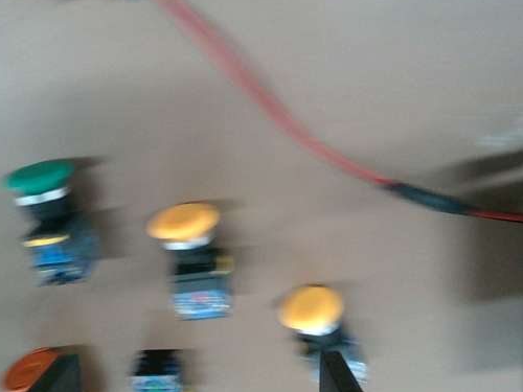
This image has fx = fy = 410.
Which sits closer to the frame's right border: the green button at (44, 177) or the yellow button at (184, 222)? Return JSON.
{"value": "the yellow button"}

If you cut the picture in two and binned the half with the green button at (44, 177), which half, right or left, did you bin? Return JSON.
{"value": "left"}

